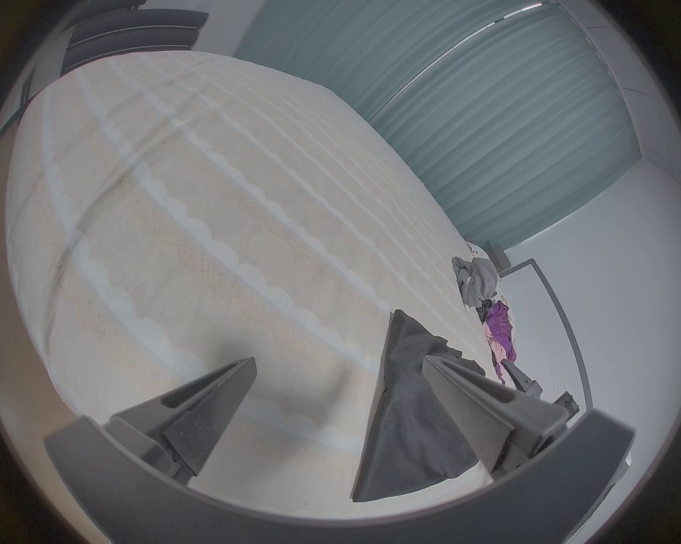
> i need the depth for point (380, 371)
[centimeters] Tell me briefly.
Roughly 17.6 centimeters.
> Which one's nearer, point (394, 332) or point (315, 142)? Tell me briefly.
Point (394, 332), it seems.
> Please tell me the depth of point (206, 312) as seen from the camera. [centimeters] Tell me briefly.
10.2 centimeters or so.
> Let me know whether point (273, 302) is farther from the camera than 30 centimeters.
no
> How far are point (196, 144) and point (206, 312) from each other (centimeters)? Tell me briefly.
approx 18.1 centimeters
